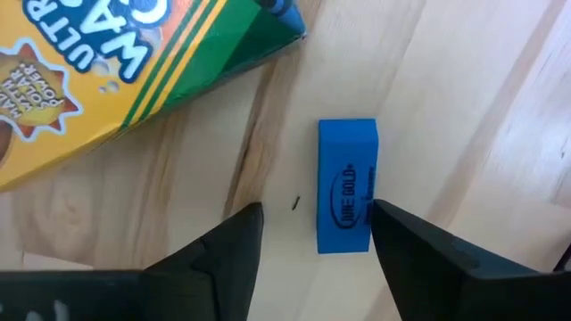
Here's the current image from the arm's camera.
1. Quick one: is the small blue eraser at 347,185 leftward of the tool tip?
No.
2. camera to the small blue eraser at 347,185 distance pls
10.5 cm.
